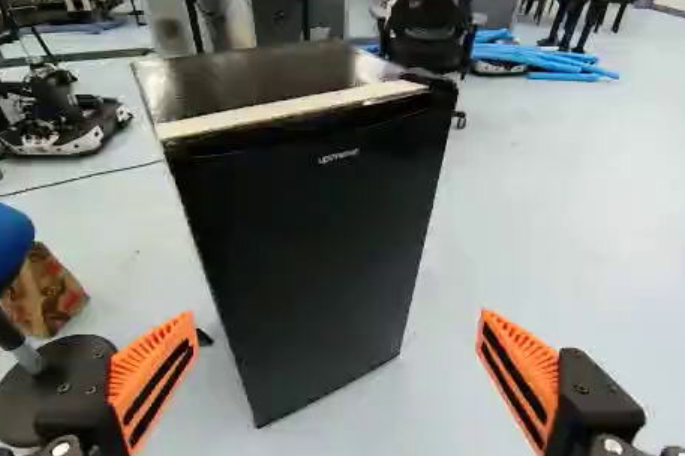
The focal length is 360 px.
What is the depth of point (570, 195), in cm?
174.5
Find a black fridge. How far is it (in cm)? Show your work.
Position in the image: (349, 188)
Edges: (196, 246), (443, 161)
Span in the image = sqrt((443 - 196)^2 + (246 - 161)^2) = 261 px
Real span ≈ 44.3 cm
Distance = focal length * real span / span in the image = 360 * 44.3 / 261 = 61.1 cm
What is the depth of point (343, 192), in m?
0.57
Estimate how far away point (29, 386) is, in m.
0.91
